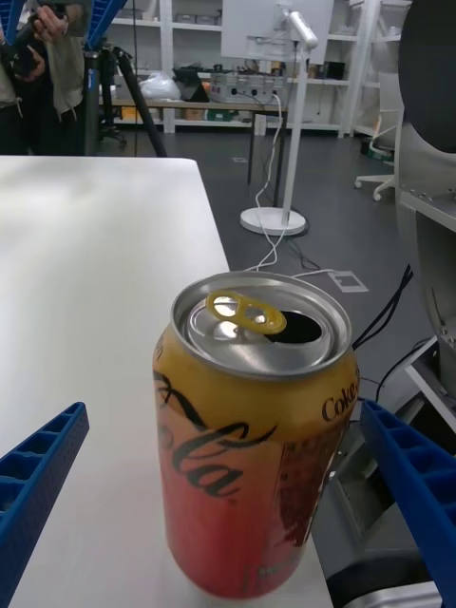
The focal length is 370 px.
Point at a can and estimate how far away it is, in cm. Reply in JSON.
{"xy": [252, 427], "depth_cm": 9.8}
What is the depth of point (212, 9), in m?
4.155
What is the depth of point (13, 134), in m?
1.436
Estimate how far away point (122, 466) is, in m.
0.208
